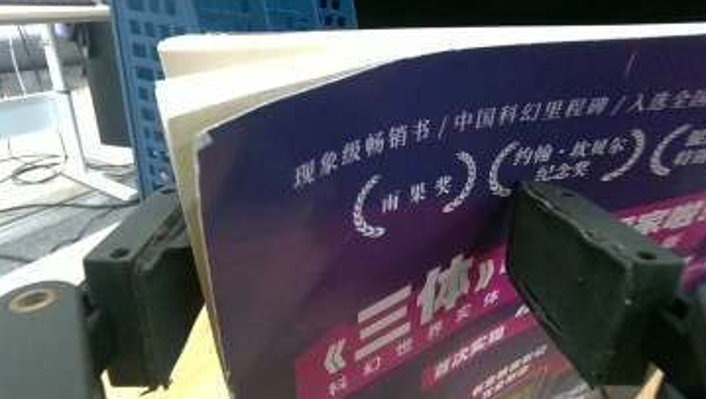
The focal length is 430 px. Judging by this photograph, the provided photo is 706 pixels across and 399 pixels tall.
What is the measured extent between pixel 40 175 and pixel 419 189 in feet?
7.152

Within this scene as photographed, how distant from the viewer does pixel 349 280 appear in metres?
0.098

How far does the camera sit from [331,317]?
0.328ft

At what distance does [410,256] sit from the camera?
4.16 inches

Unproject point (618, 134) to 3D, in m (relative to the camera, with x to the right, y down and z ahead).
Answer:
(0.068, -0.016, 0.112)

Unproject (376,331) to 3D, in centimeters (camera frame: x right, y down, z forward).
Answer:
(0.6, 3.4, 11.1)

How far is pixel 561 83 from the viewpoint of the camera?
0.099 metres

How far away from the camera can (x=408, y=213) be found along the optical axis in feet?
0.326

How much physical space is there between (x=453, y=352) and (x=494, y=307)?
0.062ft

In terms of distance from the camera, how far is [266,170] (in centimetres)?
7.5

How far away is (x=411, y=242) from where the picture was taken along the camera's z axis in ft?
0.341

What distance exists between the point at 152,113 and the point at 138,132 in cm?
3.3

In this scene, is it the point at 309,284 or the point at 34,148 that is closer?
the point at 309,284

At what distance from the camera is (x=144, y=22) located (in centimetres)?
33.7

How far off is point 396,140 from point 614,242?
4.5cm

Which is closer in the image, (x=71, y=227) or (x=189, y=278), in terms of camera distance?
(x=189, y=278)

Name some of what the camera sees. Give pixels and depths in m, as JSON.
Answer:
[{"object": "cover", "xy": [427, 272], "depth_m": 0.111}]

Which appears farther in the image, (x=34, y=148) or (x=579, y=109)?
(x=34, y=148)
